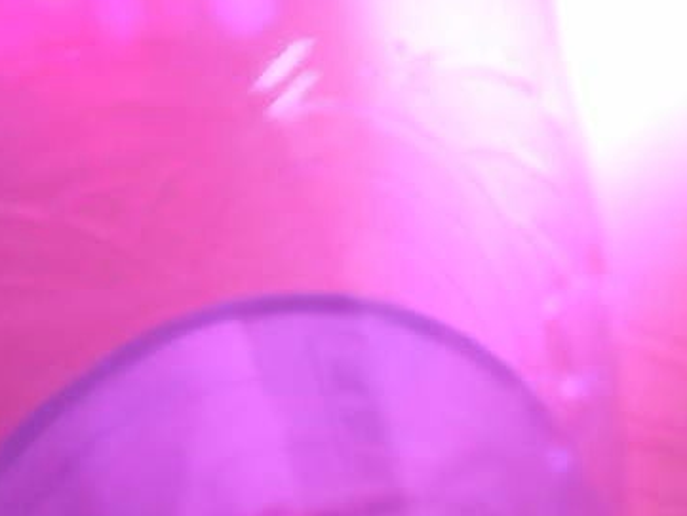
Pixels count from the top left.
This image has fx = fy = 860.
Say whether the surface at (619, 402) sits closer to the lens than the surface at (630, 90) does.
Yes.
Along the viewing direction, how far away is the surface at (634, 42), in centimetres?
43.0cm.
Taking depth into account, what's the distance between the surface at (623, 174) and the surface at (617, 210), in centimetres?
2.6cm.
